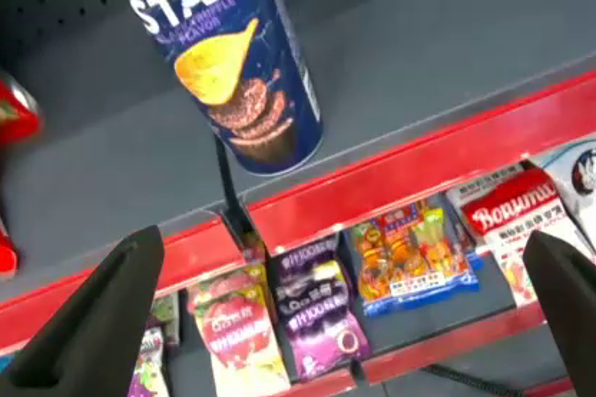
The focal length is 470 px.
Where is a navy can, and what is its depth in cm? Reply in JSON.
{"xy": [224, 37], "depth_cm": 22.8}
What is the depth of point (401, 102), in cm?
30.8
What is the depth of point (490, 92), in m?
0.289
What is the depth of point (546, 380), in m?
0.982
